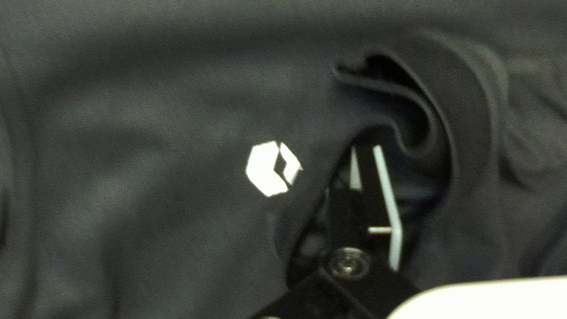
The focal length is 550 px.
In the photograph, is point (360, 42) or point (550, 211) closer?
point (360, 42)

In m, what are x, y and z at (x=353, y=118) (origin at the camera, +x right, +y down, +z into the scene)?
(0.027, -0.016, 0.212)

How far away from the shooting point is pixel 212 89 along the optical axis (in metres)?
0.203

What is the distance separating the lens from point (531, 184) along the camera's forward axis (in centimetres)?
23.7

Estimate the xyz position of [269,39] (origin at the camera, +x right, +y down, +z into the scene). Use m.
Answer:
(-0.005, -0.044, 0.198)

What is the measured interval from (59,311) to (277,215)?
0.325 ft

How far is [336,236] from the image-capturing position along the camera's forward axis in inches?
4.56

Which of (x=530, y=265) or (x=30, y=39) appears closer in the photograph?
(x=30, y=39)

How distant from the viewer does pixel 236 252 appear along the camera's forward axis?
0.772ft

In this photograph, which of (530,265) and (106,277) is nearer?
(106,277)

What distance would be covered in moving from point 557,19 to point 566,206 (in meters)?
0.087

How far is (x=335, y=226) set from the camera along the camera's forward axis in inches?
4.76

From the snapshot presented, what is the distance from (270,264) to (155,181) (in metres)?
0.063

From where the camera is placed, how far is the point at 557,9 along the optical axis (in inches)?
8.27

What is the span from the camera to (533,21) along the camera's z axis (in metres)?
0.211

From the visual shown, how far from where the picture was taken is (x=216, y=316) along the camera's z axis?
0.245 meters

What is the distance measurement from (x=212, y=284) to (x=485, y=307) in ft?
0.590

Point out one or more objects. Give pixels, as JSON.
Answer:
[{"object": "rumpled black collar", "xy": [466, 84]}]
